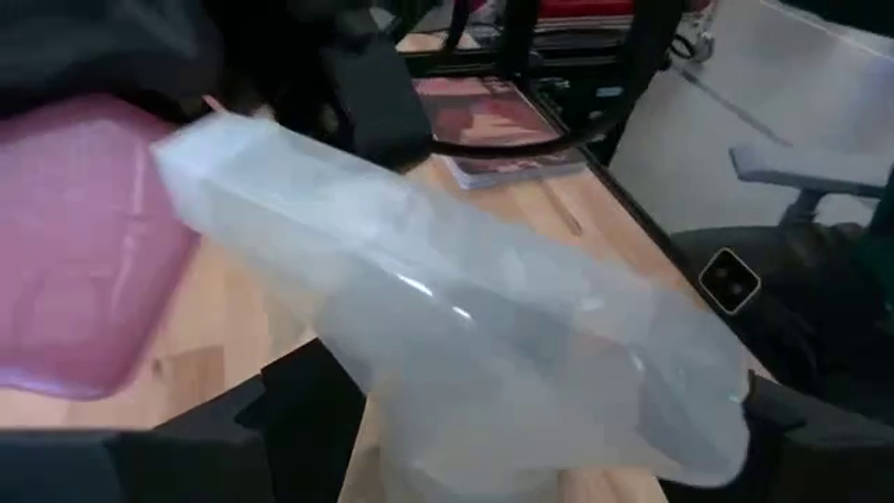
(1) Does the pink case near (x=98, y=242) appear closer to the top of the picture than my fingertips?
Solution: yes
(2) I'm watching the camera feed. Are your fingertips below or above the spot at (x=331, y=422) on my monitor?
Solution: above
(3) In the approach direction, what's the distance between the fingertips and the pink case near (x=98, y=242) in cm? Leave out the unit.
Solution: 0.7
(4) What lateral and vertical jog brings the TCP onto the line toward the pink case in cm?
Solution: left by 9.6, up by 2.1
